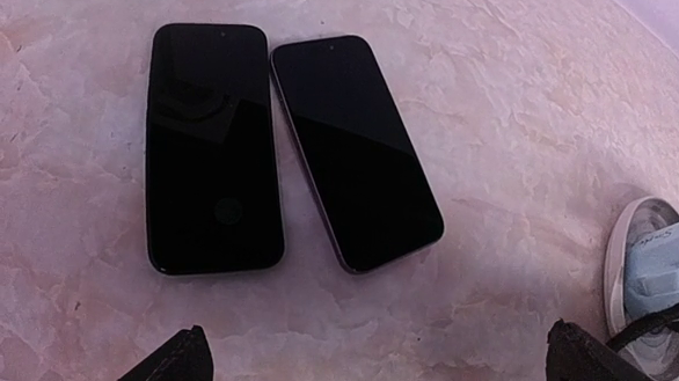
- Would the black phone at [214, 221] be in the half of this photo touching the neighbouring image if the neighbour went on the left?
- yes
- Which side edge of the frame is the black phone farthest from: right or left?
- right
